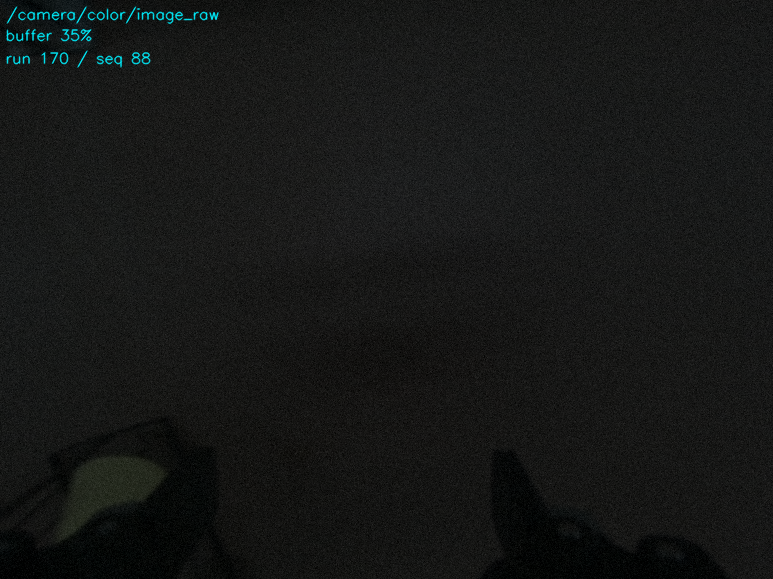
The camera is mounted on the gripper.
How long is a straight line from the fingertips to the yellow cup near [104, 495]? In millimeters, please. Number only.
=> 231
